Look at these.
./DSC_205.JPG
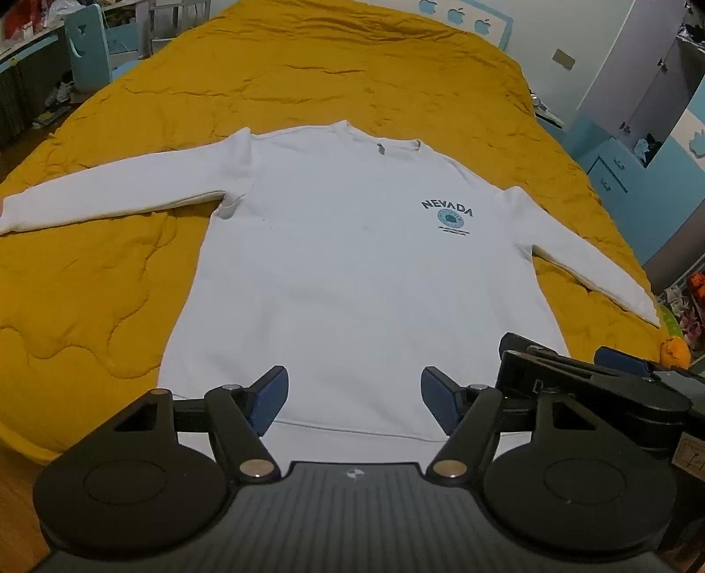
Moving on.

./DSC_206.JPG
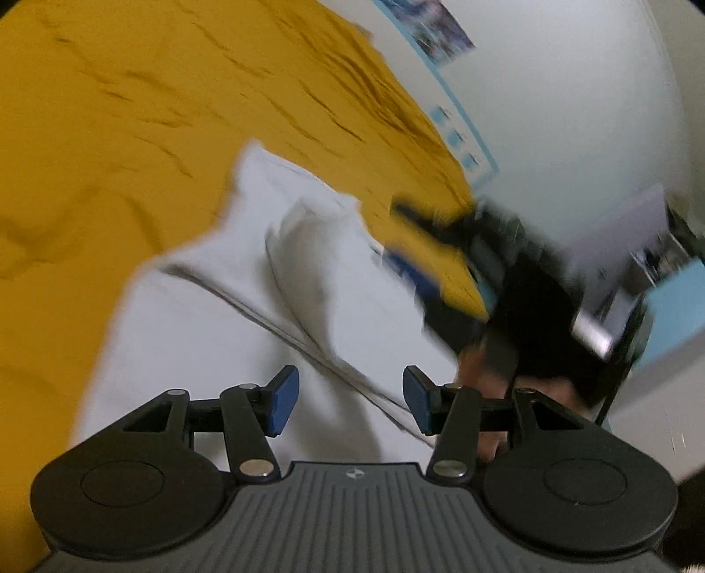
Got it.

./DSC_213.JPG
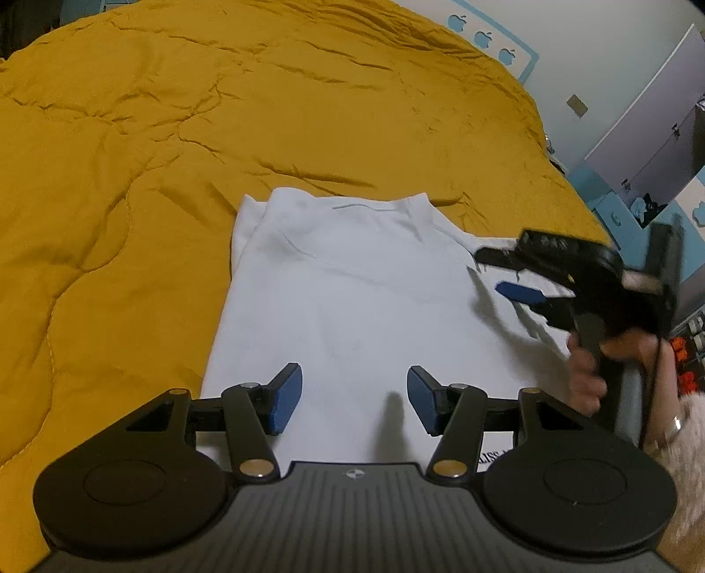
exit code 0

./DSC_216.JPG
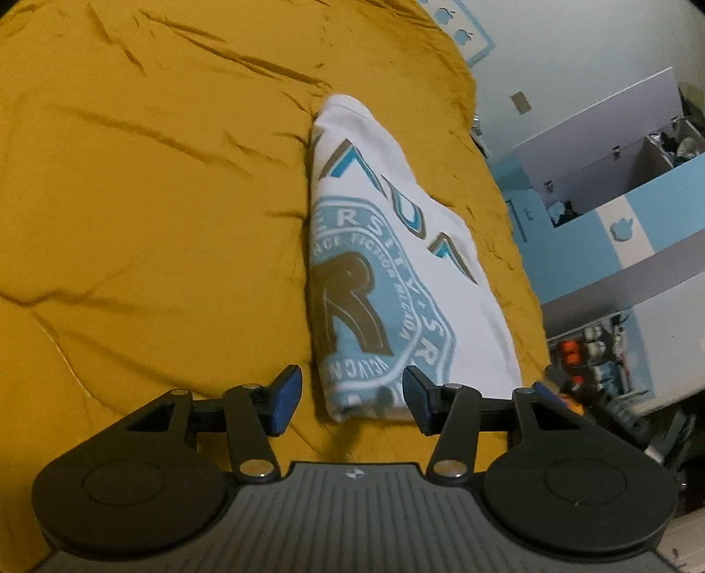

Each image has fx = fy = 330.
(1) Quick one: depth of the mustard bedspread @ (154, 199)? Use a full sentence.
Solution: Looking through the camera, the mustard bedspread @ (154, 199) is about 6.5 inches away.
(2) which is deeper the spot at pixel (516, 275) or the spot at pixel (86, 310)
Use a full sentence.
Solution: Between the spot at pixel (516, 275) and the spot at pixel (86, 310), the one lying at greater depth is the spot at pixel (516, 275).
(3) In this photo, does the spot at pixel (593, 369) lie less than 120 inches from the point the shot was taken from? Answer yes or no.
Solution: yes
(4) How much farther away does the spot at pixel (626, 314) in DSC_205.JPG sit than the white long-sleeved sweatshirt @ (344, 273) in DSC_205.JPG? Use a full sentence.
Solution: The depth gap between the white long-sleeved sweatshirt @ (344, 273) in DSC_205.JPG and the farther spot at pixel (626, 314) in DSC_205.JPG is 3.9 inches.
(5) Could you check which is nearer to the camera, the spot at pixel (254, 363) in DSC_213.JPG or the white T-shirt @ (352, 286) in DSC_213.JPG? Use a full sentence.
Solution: Between the spot at pixel (254, 363) in DSC_213.JPG and the white T-shirt @ (352, 286) in DSC_213.JPG, the one more in the foreground is the spot at pixel (254, 363) in DSC_213.JPG.
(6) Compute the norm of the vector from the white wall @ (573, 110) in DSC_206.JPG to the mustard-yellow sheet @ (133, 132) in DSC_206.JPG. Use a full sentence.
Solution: The straight-line distance between the white wall @ (573, 110) in DSC_206.JPG and the mustard-yellow sheet @ (133, 132) in DSC_206.JPG is 94.9 inches.
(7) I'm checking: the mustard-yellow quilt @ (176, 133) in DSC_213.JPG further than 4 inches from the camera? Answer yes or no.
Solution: yes
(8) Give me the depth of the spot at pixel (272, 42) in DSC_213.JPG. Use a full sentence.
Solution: The z-distance from the camera to the spot at pixel (272, 42) in DSC_213.JPG is 23.9 inches.
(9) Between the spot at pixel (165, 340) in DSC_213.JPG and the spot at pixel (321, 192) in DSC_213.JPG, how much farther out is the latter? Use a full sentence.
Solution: The depth gap between the spot at pixel (165, 340) in DSC_213.JPG and the farther spot at pixel (321, 192) in DSC_213.JPG is 5.6 inches.
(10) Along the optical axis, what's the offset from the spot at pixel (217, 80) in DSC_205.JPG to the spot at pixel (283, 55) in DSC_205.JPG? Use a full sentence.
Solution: The depth gap between the spot at pixel (217, 80) in DSC_205.JPG and the farther spot at pixel (283, 55) in DSC_205.JPG is 9.1 inches.
